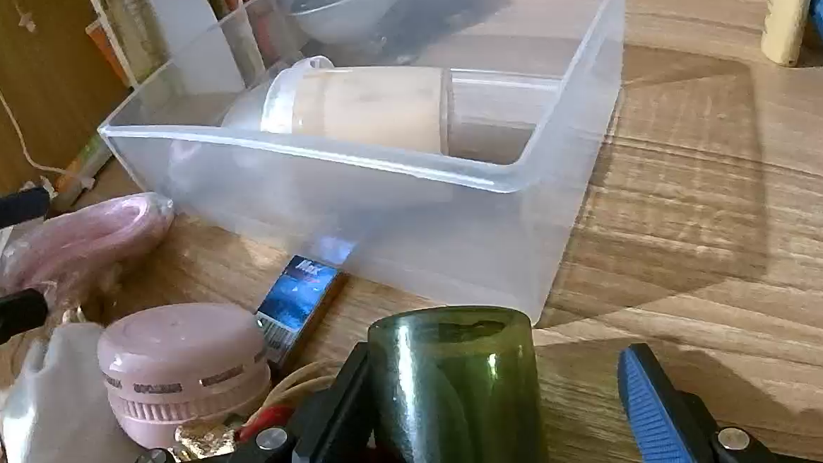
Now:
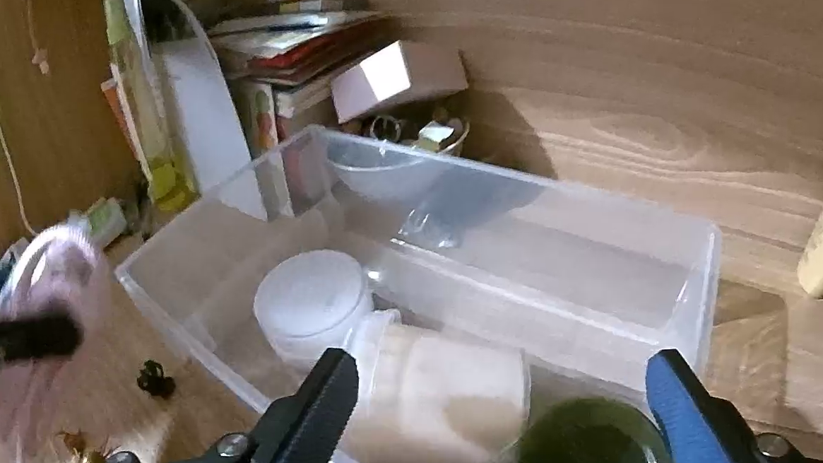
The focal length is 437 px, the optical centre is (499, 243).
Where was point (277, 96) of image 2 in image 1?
out of view
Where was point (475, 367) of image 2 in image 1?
[391, 71]
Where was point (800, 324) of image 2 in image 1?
[769, 84]
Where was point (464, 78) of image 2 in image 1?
out of view
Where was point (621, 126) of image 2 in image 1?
out of view
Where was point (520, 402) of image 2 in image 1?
[433, 89]
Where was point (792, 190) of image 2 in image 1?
out of view
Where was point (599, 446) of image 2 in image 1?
moved
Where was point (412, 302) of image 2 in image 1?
hidden
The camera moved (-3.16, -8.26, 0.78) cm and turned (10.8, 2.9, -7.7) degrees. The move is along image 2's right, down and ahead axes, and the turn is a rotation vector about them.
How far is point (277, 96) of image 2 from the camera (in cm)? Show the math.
In image 1: out of view, so can't triangulate
Depth: about 26.8 cm
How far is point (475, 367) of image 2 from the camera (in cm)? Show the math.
In image 1: (391, 71)
Lens distortion: too large to triangulate
Depth: about 14.7 cm
